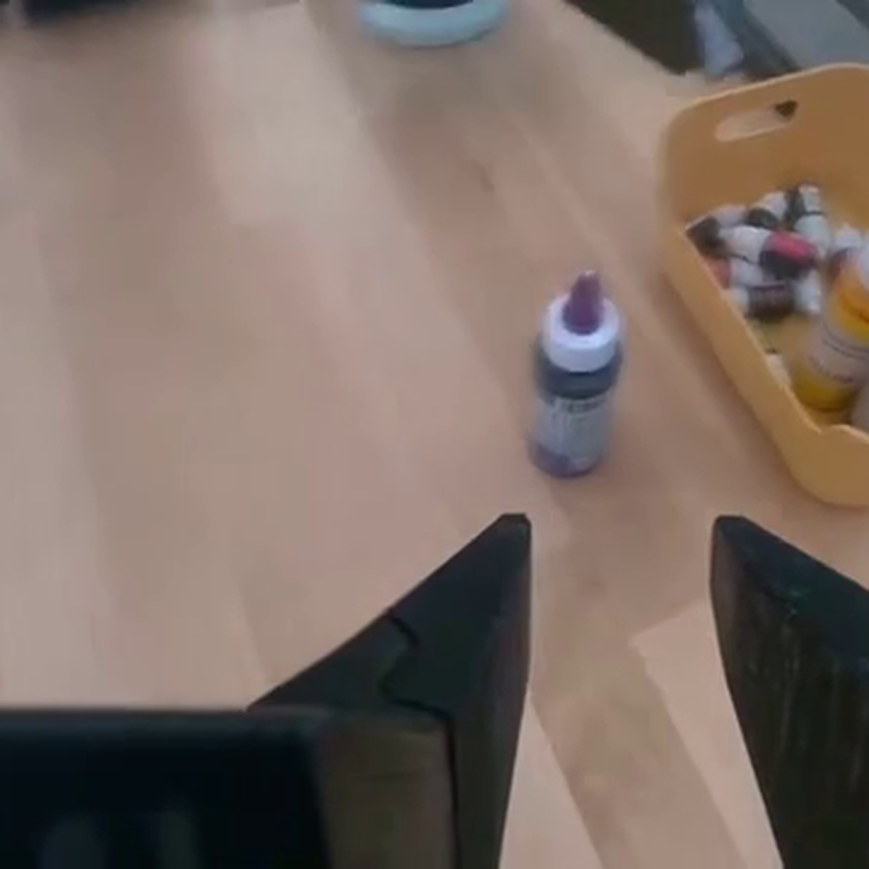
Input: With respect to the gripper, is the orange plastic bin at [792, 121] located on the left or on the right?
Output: right
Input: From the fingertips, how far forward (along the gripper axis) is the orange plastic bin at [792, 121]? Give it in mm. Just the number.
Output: 342
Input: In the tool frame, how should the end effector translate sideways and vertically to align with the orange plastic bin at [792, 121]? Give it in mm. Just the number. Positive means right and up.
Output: (115, 63)
